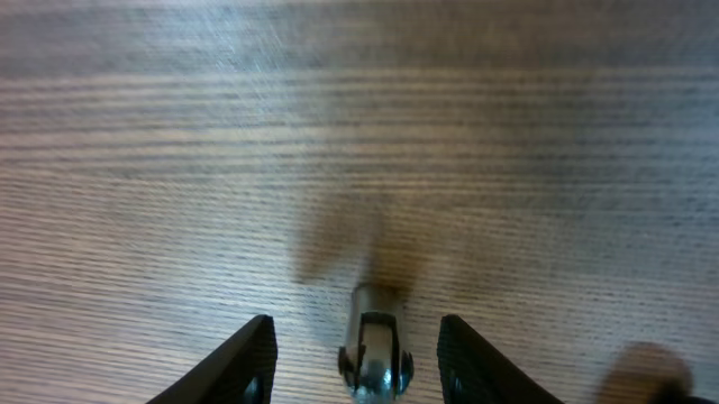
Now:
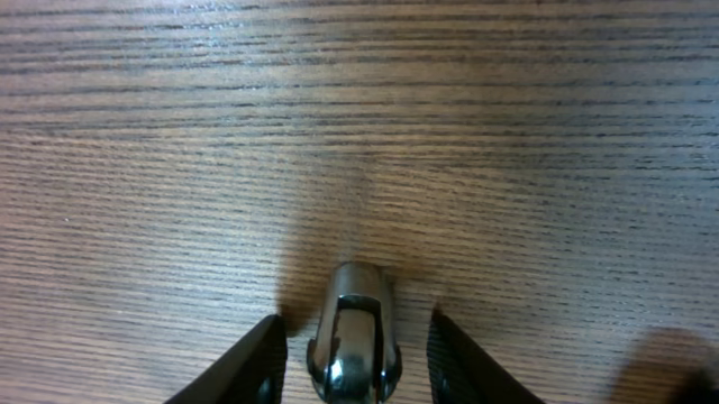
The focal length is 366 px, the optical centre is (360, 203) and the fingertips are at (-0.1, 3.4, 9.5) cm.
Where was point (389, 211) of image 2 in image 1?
[401, 242]
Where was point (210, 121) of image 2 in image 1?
[256, 168]
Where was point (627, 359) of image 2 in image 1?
[608, 370]
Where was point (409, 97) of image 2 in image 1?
[419, 151]
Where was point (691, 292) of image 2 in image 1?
[659, 311]
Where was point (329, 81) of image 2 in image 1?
[355, 138]
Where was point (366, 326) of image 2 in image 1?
[386, 337]
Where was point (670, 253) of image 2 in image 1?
[639, 278]
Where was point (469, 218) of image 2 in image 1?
[468, 248]
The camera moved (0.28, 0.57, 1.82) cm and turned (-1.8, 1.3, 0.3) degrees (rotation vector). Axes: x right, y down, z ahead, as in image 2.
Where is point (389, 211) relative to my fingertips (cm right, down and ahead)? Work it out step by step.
In image 1: (401, 242)
Lens distortion: small
With the camera's turn undone = (401, 242) rotated by (1.8, -1.3, -0.3) degrees = (393, 230)
Shift in y = 230 - 211 = 19 px
Pixels from centre = 230 - 203 = 27 px
Depth = (focal length · move down - pixels from centre · move ahead) / shift = (366 · 0.57 - 27 · 1.82) / 19 = (208.62 - 49.14) / 19 = 159.48 / 19 = 8.4 cm
Right of the camera = (x - centre x) · depth / focal length = (389 - 360) · 8.4 / 366 = 0.7 cm
Down from the camera = (y - centre y) · depth / focal length = (211 - 203) · 8.4 / 366 = 0.2 cm
From the fingertips = (right, down, depth) - fingertips = (0.7, 0.2, 8.4) - (-0.1, 3.4, 9.5) = (0.8, -3.2, -1.1) cm
Would the fingertips close on that exact spot? no
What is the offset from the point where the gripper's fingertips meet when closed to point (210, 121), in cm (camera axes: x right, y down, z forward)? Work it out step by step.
In image 1: (256, 168)
Lens distortion: small
With the camera's turn undone = (256, 168) rotated by (1.8, -1.3, -0.3) degrees = (246, 157)
Shift in x = 246 - 210 = 36 px
Pixels from centre = 246 - 360 = -114 px
Depth = (focal length · move right - pixels from centre · move ahead) / shift = (366 · 0.28 - (-114) · 1.82) / 36 = (102.48 - (-207.48)) / 36 = 309.96 / 36 = 8.6 cm
Right of the camera = (x - centre x) · depth / focal length = (210 - 360) · 8.6 / 366 = -3.5 cm
Down from the camera = (y - centre y) · depth / focal length = (121 - 203) · 8.6 / 366 = -1.9 cm
From the fingertips = (right, down, depth) - fingertips = (-3.5, -1.9, 8.6) - (-0.1, 3.4, 9.5) = (-3.4, -5.3, -0.9) cm
Would the fingertips close on that exact spot? no
